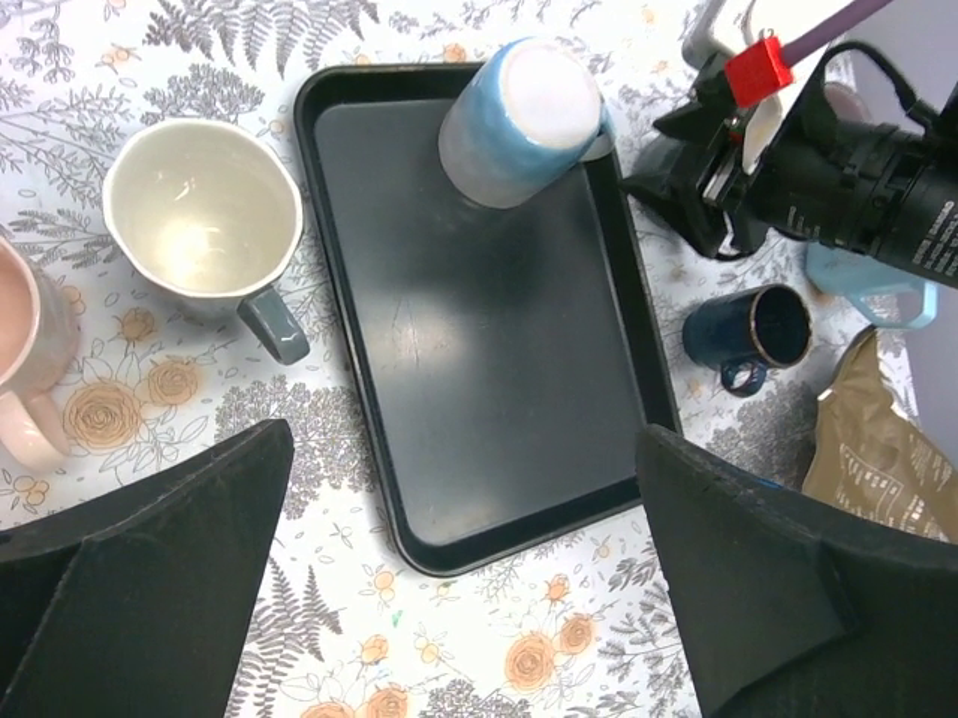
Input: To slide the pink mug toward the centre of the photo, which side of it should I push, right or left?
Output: left
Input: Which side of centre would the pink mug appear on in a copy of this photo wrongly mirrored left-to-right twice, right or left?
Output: left
